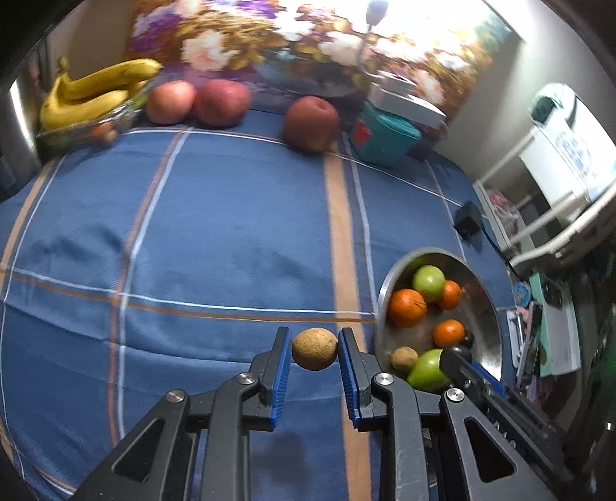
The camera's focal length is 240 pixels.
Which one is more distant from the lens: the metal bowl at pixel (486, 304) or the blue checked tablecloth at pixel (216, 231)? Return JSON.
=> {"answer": "metal bowl"}
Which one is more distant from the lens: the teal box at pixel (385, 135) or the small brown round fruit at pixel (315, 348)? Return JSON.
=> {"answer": "teal box"}
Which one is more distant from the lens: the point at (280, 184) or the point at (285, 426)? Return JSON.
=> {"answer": "point at (280, 184)"}
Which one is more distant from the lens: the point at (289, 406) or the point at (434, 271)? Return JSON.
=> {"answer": "point at (434, 271)"}
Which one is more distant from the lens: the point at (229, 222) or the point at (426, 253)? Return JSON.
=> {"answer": "point at (426, 253)"}
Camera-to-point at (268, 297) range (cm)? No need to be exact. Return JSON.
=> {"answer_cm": 20}
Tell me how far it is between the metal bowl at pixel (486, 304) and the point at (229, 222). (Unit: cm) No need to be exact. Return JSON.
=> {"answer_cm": 35}
